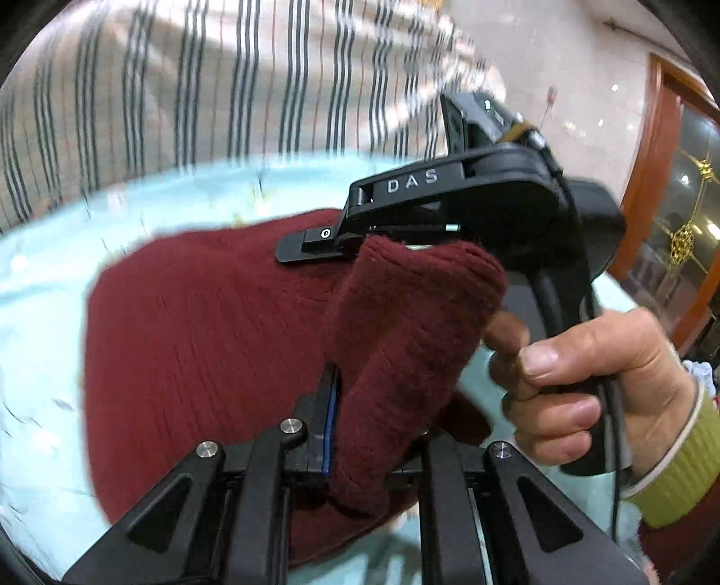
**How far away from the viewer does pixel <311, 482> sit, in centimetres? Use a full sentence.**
Looking through the camera, pixel <311, 482> is about 6.4 cm away.

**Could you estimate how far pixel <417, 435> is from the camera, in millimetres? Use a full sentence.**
In this image, the depth of pixel <417, 435> is roughly 72 mm.

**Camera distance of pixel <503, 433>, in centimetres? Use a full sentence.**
Pixel <503, 433> sits 16.0 cm from the camera.

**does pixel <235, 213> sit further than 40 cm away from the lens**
nope

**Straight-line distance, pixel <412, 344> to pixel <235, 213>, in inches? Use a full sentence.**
A string stretched from pixel <412, 344> to pixel <235, 213> would measure 12.1 in.

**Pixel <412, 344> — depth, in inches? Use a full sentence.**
The depth of pixel <412, 344> is 2.7 in.

